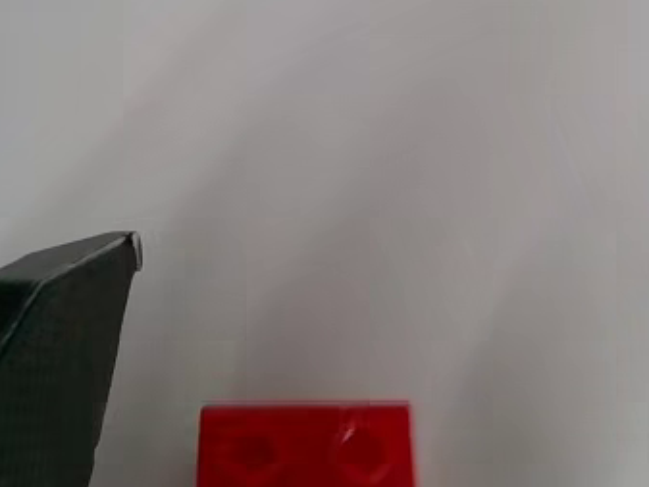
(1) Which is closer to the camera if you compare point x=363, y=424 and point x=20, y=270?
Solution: point x=20, y=270
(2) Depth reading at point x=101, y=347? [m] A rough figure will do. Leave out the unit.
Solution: 0.09
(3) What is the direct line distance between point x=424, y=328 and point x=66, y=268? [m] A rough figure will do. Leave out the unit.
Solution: 0.08
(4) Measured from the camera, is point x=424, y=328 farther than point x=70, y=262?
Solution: yes
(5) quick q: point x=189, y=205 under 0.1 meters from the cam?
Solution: no
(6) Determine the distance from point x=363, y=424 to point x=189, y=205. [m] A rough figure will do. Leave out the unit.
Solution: 0.07
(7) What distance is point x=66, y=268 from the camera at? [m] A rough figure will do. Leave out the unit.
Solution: 0.08
